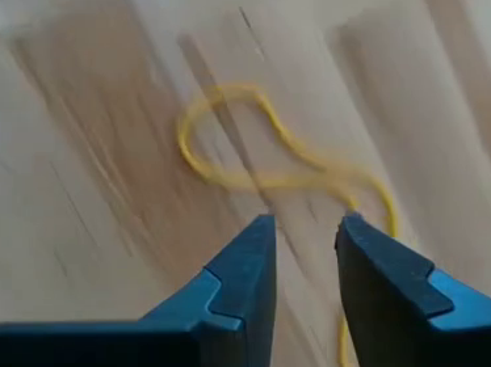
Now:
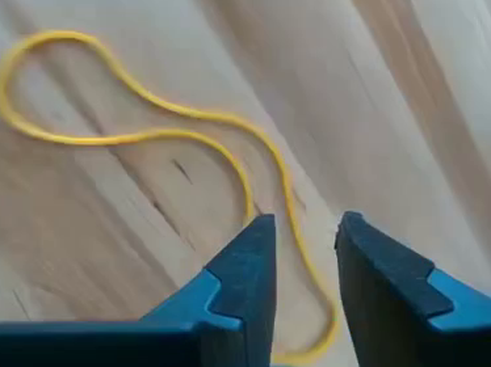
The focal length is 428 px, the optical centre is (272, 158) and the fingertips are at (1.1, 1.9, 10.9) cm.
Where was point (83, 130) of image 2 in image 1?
[239, 173]
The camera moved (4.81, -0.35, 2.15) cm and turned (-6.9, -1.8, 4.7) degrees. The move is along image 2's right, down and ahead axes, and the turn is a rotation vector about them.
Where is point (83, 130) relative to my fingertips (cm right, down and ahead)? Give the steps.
Same point in image 1: (239, 173)
Lens distortion: small
Corrected for the turn = (239, 173) rotated by (6.9, 1.8, -4.7) degrees = (252, 124)
Disparity in x = 252 - 83 = 169 px
Pixels from centre = 252 - 272 = -20 px
Depth = (focal length * move right - pixels from centre * move ahead) / disparity = (428 * 4.81 - (-20) * 2.15) / 169 = (2058.68 - (-43)) / 169 = 2101.68 / 169 = 12.4 cm
Right of the camera = (x - centre x) * depth / focal length = (83 - 272) * 12.4 / 428 = -5.5 cm
Down from the camera = (y - centre y) * depth / focal length = (130 - 158) * 12.4 / 428 = -0.8 cm
Offset = (right, down, depth) - fingertips = (-5.5, -0.8, 12.4) - (1.1, 1.9, 10.9) = (-6.6, -2.7, 1.5) cm
Would the fingertips close on that exact spot? no
